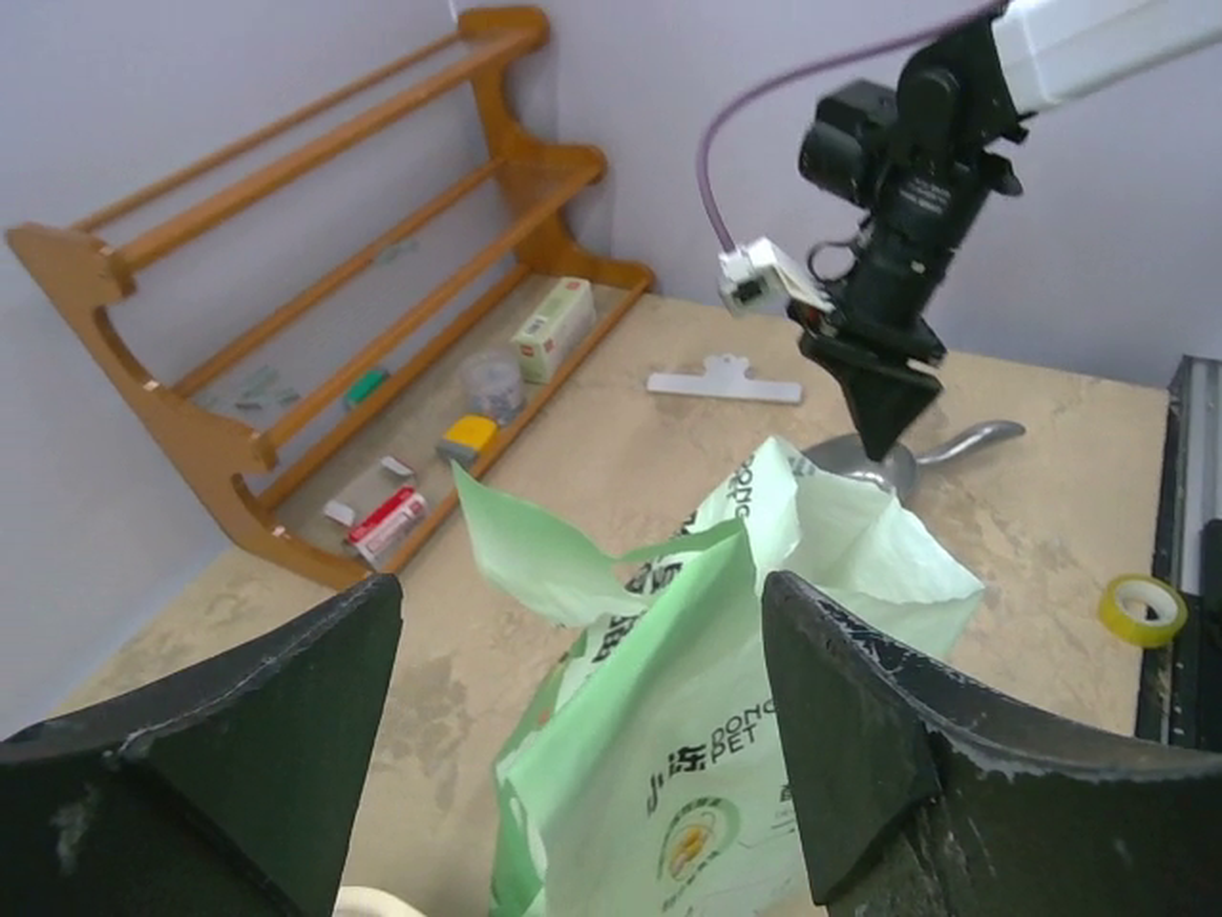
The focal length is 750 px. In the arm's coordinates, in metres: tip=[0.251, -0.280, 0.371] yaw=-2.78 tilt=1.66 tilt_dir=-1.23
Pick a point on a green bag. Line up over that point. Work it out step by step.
Green bag: at (642, 791)
Where the gripper would land: (673, 894)
Offset right in the image ≈ -0.003 m
Offset up in the image ≈ 0.013 m
Image right, in the arm's axes = (cos(yaw), sin(yaw)) = (cos(-2.78), sin(-2.78)) = (-0.935, -0.354)
Image up, in the arm's axes = (-sin(yaw), cos(yaw)) = (0.354, -0.935)
Move = offset right × image right + offset up × image up = -0.003 × (-0.935, -0.354) + 0.013 × (0.354, -0.935) = (0.007, -0.011) m
Target = tip + move = (0.251, -0.280) + (0.007, -0.011) = (0.258, -0.291) m
Length of the move = √(0.007² + (-0.011)²) = 0.013 m
Already lined up (within 0.02 m)? 0.013 < 0.02, so yes
